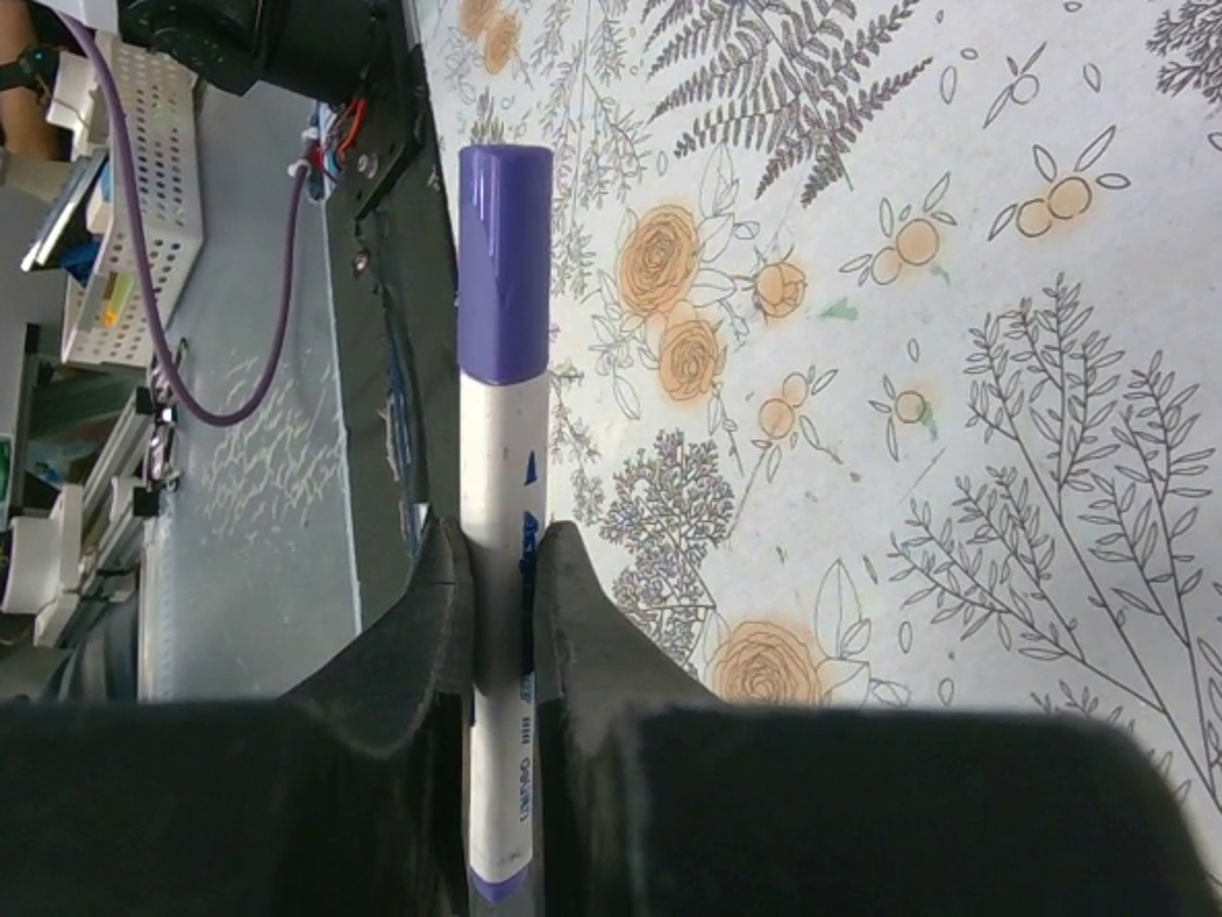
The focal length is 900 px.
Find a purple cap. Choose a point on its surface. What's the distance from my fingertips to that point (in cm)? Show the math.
Where the fingertips would meet: pixel (507, 541), depth ≈ 14.9 cm
Purple cap: pixel (506, 172), depth ≈ 11.1 cm
Ahead = object depth - fingertip depth = 11.1 - 14.9 = -3.8 cm
Right of the fingertips ≈ 0.0 cm
Down from the fingertips ≈ -5.1 cm
Total distance = sqrt(ahead^2 + right^2 + down^2) = sqrt((-3.8)^2 + 0.0^2 + (-5.1)^2) = 6.4 cm
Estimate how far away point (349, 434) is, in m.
0.494
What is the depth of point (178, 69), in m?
0.933
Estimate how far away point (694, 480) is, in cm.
28.3
